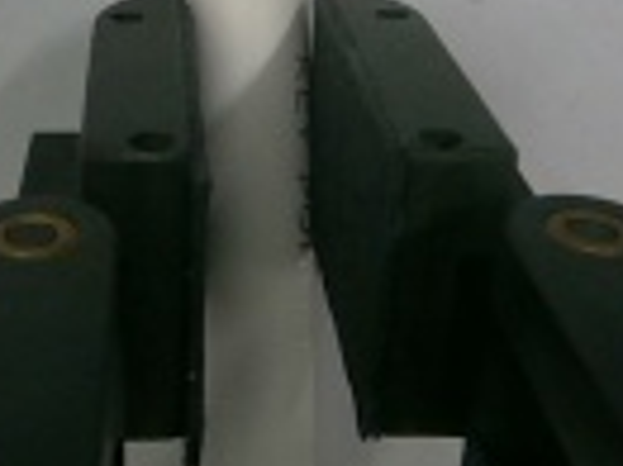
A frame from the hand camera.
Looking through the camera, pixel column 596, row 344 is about 2.6 in away.
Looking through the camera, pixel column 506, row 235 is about 3.0 in away.
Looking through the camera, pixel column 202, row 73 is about 3.9 in away.
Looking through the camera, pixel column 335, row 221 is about 3.6 in away.
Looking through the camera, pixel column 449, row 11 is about 4.7 in away.
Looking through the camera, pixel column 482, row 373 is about 3.2 in away.
